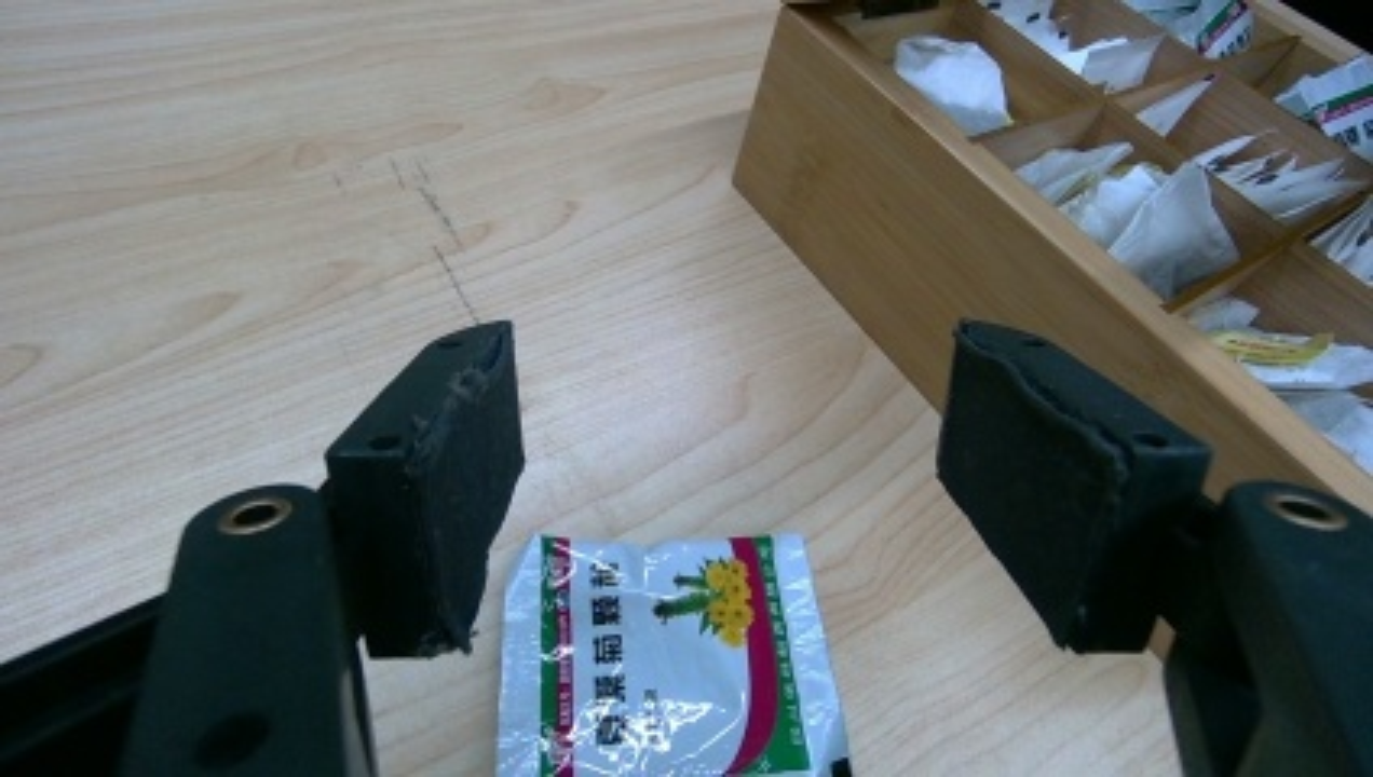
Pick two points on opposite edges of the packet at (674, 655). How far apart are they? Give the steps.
Real span ≈ 8.0 cm
Edges: (503, 655), (827, 655)
Span in the image = 827 − 503 = 324 px
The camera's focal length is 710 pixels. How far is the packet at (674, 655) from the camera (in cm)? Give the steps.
Depth = focal length × real span / span in the image = 710 × 8.0 / 324 = 17.5 cm
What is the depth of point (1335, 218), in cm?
21.4
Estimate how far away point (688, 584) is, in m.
0.177
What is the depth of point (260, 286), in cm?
22.0
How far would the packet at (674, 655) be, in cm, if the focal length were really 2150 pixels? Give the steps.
Depth = focal length × real span / span in the image = 2150 × 8.0 / 324 = 53.1 cm
